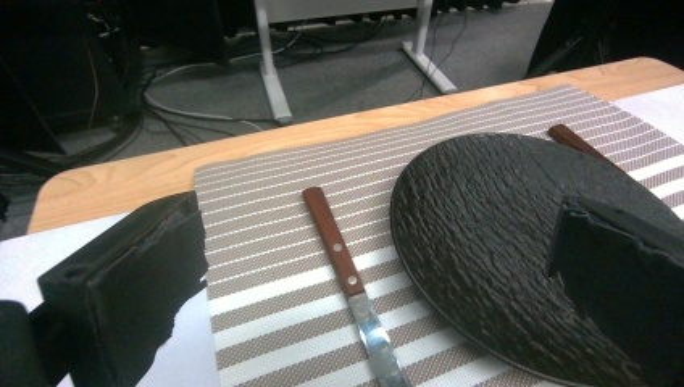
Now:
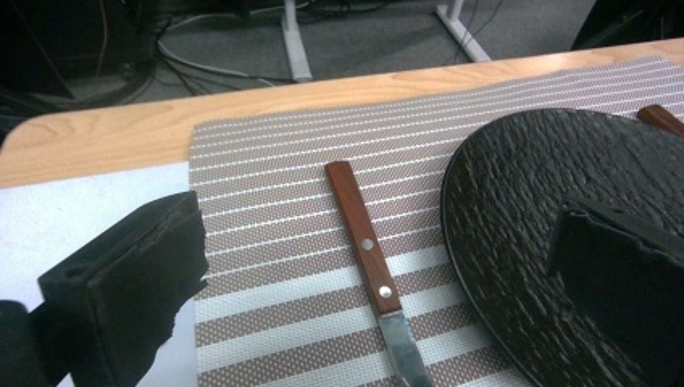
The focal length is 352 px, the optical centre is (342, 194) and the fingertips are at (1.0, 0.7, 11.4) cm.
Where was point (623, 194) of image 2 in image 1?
[533, 195]
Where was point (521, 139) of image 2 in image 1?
[453, 159]
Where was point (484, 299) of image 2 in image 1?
[423, 277]
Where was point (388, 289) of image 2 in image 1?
[354, 278]
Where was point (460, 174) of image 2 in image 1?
[405, 189]
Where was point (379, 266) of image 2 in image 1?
[347, 262]
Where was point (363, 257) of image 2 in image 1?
[335, 257]
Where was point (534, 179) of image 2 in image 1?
[465, 189]
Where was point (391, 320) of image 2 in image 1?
[357, 300]
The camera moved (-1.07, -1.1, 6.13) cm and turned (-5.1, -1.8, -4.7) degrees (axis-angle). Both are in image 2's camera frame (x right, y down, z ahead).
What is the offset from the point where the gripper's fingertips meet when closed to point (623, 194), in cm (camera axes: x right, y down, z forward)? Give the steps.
Match in image 1: (533, 195)
Lens distortion: small
Corrected for the turn = (533, 195) rotated by (5.1, 1.8, 4.7) degrees = (548, 180)
Shift in x = 548 - 623 = -75 px
Pixels from centre = 548 - 342 = 206 px
Depth = (focal length · move right - pixels from centre · move ahead) / shift = (352 · (-1.07) - 206 · 6.13) / (-75) = (-376.64 - 1262.78) / (-75) = -1639.42 / (-75) = 21.9 cm
Right of the camera ≈ 17.7 cm
Down from the camera ≈ 0.0 cm
From the fingertips = (right, down, depth) - fingertips = (17.7, 0.0, 21.9) - (1.0, 0.7, 11.4) = (16.7, -0.7, 10.5) cm
Between the fingers? no
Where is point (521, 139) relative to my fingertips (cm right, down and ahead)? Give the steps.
Match in image 1: (453, 159)
Lens distortion: small
Corrected for the turn = (453, 159) rotated by (5.1, 1.8, 4.7) degrees = (471, 136)
Shift in x = 471 - 521 = -50 px
Pixels from centre = 471 - 342 = 129 px
Depth = (focal length · move right - pixels from centre · move ahead) / shift = (352 · (-1.07) - 129 · 6.13) / (-50) = (-376.64 - 790.77) / (-50) = -1167.41 / (-50) = 23.3 cm
Right of the camera ≈ 12.0 cm
Down from the camera ≈ -3.7 cm
From the fingertips = (right, down, depth) - fingertips = (12.0, -3.7, 23.3) - (1.0, 0.7, 11.4) = (11.0, -4.4, 11.9) cm
Between the fingers? no
